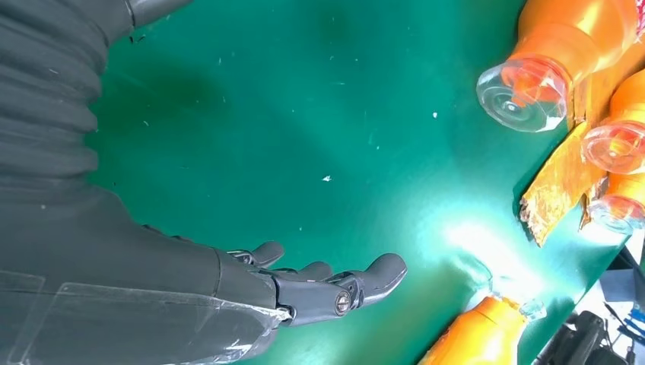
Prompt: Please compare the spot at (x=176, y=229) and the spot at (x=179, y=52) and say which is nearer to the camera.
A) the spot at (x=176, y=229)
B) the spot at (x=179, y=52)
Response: B)

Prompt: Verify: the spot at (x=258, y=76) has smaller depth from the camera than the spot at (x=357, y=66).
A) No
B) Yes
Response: B)

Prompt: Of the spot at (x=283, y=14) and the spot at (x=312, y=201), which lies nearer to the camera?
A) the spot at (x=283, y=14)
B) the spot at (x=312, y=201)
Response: A)

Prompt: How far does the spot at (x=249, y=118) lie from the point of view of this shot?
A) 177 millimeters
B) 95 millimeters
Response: A)

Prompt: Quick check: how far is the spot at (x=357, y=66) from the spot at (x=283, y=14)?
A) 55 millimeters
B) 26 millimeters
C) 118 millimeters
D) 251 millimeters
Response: A)

